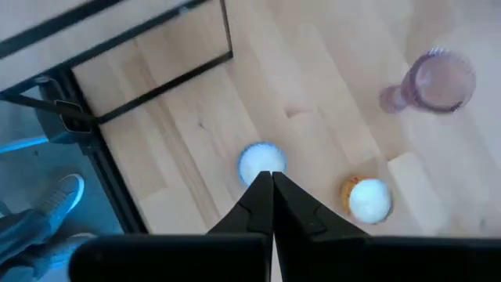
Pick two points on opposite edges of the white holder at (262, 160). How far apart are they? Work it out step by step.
True size ≈ 5.9 cm
Edges: (238, 169), (282, 153)
Size in pixels = sqrt((282 - 238)^2 + (169 - 153)^2) = 47 px
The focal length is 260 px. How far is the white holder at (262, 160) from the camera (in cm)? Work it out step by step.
Depth = focal length * true size / size in pixels = 260 * 5.9 / 47 = 32.6 cm
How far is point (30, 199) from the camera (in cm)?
110.6
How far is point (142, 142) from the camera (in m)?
0.34
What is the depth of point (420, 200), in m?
0.35
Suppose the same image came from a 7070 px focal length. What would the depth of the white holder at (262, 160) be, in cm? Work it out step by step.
Depth = focal length * true size / size in pixels = 7070 * 5.9 / 47 = 887.5 cm
